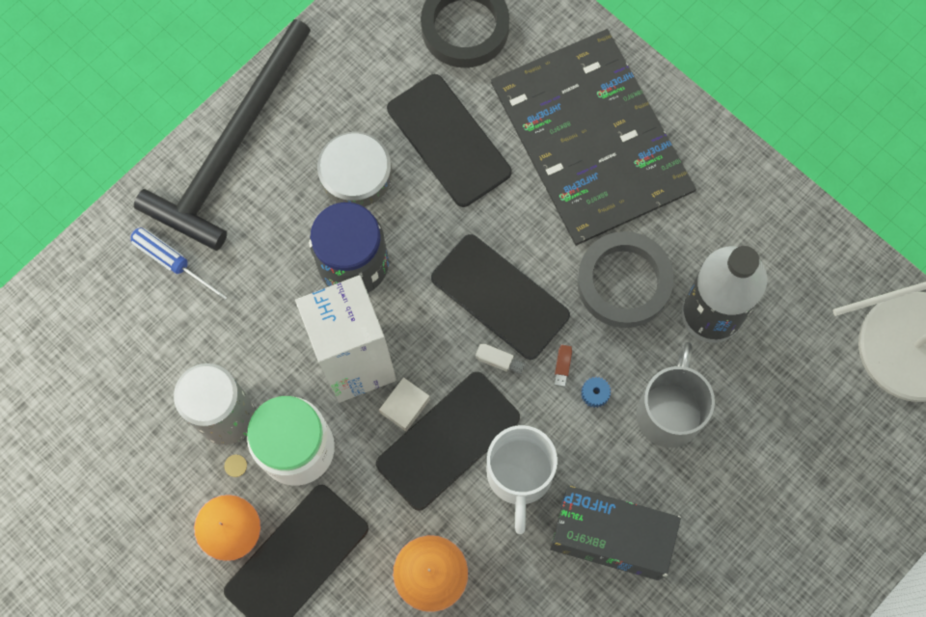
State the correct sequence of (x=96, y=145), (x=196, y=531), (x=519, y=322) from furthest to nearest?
(x=96, y=145) > (x=519, y=322) > (x=196, y=531)

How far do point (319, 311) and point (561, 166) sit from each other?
39.1cm

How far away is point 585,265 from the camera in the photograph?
1522 mm

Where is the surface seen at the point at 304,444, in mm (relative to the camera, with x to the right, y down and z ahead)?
(-165, 142, 1394)

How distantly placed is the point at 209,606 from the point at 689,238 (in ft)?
2.225

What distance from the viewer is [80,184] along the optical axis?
8.007ft

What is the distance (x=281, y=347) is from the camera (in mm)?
1525

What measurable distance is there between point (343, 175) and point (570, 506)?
46.1 cm

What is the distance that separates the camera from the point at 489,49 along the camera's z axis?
1.597 metres

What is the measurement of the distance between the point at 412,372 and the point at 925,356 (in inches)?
22.60

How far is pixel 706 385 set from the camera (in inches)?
56.12

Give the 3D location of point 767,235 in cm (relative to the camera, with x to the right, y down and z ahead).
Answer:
(35.2, -8.4, 155.3)

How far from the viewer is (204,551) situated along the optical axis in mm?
1426

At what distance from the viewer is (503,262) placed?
60.65 inches

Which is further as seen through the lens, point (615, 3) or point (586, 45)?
point (615, 3)

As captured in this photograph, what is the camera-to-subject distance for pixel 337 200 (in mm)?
1553

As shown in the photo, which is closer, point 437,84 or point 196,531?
point 196,531
